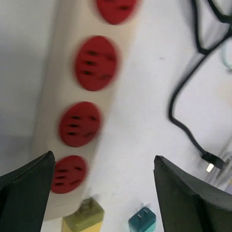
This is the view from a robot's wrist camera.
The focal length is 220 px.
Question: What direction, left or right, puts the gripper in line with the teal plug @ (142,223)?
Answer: right

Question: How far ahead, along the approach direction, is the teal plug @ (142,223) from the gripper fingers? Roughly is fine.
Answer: about 3 centimetres

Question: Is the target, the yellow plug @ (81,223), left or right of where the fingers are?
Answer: left

